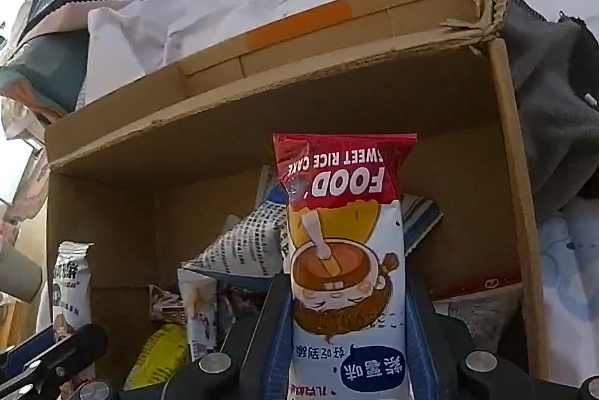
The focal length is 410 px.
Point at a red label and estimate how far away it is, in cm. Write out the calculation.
Pixel: (322, 170)
Edges: (278, 171), (397, 172)
Size in the image = √((397 − 278)² + (172 − 171)²) = 119 px
True size ≈ 3.3 cm
Depth = focal length × true size ÷ size in the image = 410 × 3.3 ÷ 119 = 11.4 cm
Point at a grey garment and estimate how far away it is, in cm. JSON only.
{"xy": [569, 137], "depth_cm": 20.0}
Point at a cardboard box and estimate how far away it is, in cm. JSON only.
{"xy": [151, 167], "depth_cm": 24.7}
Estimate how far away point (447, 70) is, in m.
0.151
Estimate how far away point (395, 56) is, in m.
0.140
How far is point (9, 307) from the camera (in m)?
1.117
